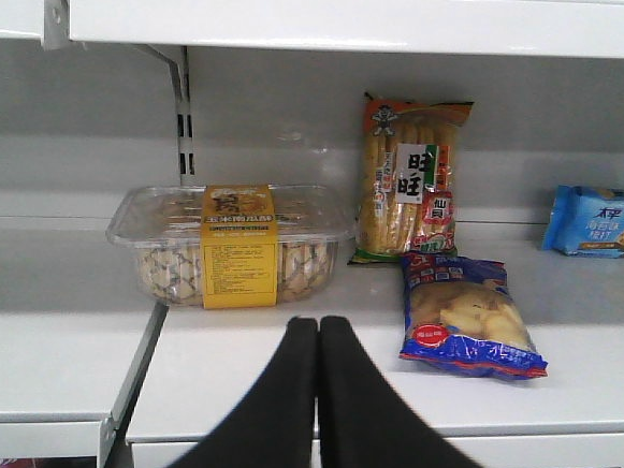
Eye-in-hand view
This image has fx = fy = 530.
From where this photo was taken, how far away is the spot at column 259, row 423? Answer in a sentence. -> The spot at column 259, row 423 sits about 7.5 centimeters away.
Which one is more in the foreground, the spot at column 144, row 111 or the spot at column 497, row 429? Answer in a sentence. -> The spot at column 497, row 429 is in front.
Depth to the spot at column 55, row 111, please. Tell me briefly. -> Roughly 65.9 centimeters from the viewpoint.
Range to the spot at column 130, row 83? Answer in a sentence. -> It's 64.7 centimeters away.
